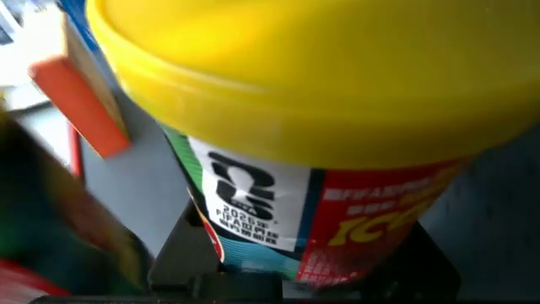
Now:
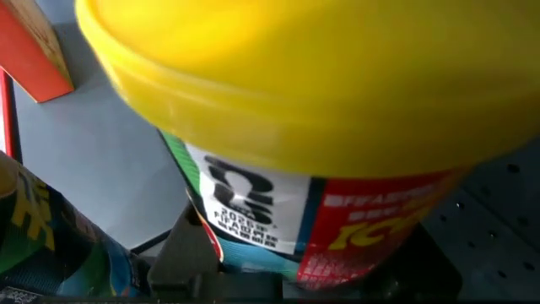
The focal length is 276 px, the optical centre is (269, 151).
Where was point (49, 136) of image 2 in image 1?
[110, 186]
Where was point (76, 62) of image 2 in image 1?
[131, 119]
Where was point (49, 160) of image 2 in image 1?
[110, 208]
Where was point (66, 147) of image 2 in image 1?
[124, 195]
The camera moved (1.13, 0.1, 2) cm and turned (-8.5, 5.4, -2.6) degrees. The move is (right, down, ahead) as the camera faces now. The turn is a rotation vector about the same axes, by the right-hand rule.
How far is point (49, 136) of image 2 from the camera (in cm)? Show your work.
Same point in image 1: (110, 186)
Lens distortion: small
Corrected for the turn = (110, 186) rotated by (8.5, -5.4, 2.6) degrees = (74, 137)
Parallax in x = 74 - 49 = 25 px
Pixels from centre = 74 - 269 = -195 px
Depth = (focal length × move right - pixels from centre × move ahead) / parallax = (276 × 1.13 - (-195) × 2) / 25 = (311.88 - (-390)) / 25 = 701.88 / 25 = 28.1 cm
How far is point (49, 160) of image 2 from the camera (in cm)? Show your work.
Same point in image 1: (110, 208)
Lens distortion: small
Corrected for the turn = (110, 208) rotated by (8.5, -5.4, 2.6) degrees = (75, 160)
Parallax in x = 75 - 49 = 26 px
Pixels from centre = 75 - 269 = -194 px
Depth = (focal length × move right - pixels from centre × move ahead) / parallax = (276 × 1.13 - (-194) × 2) / 26 = (311.88 - (-388)) / 26 = 699.88 / 26 = 26.9 cm
